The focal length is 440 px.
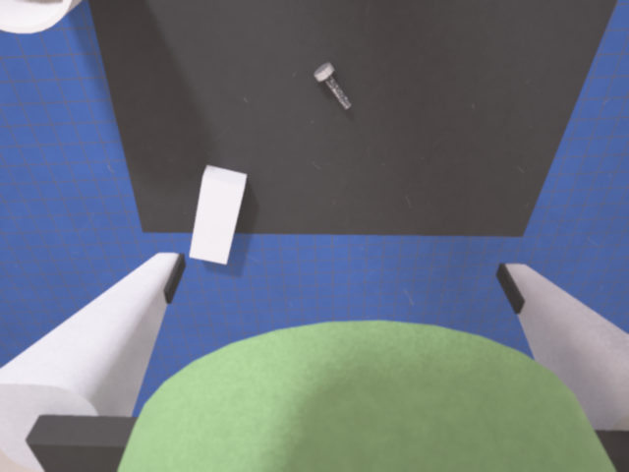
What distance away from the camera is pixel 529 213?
41.7cm

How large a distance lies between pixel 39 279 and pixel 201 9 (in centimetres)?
31.6

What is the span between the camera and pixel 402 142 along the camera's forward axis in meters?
0.368

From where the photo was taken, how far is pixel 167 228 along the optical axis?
41.1 cm

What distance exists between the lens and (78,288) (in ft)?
1.482

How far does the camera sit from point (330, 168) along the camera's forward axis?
1.249 feet

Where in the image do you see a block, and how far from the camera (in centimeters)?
(216, 213), 37.9 centimeters

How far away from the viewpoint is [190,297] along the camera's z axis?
46.5 centimetres

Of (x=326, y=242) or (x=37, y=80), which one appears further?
(x=326, y=242)

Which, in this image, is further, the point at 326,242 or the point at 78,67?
the point at 326,242

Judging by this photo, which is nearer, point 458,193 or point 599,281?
point 458,193

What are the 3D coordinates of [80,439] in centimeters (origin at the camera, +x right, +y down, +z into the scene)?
(-4.3, 3.7, 8.1)

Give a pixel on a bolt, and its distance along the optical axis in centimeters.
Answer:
[326, 76], 32.0 centimeters

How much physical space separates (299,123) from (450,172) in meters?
0.141

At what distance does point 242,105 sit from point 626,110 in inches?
12.35

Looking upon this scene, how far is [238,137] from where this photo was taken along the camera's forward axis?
0.360 m

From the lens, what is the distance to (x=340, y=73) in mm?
333

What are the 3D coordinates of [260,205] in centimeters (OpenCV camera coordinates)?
(-4.9, -2.8, 40.0)

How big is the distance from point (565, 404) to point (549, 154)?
0.375 m
